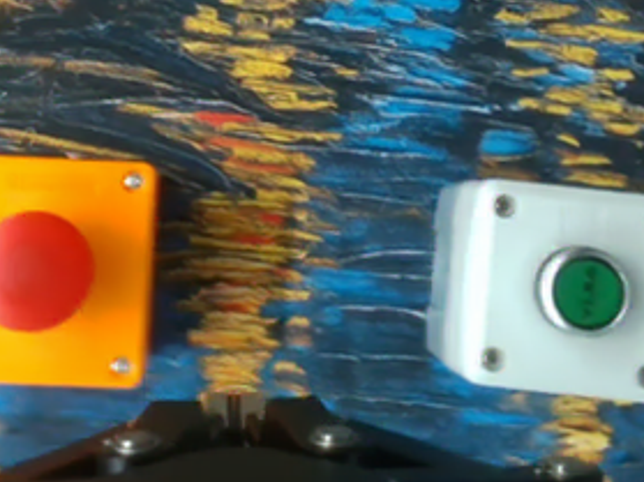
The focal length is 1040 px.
Q1. Perspective aside, which is larger in reality, the small green button at (x=587, y=287) or the orange box at (x=91, y=351)?
A1. orange box

Q2. To get to the red button at (x=33, y=257), what vertical direction in the photo does the orange box at (x=91, y=351) need to move in?
A2. up

Q3. Relative position in the image: is the small green button at (x=587, y=287) right or left of the red button at (x=33, y=257)?
A3. right

Q4. Compared with the small green button at (x=587, y=287), is the orange box at (x=91, y=351) further right or left in the photo?
A4. left

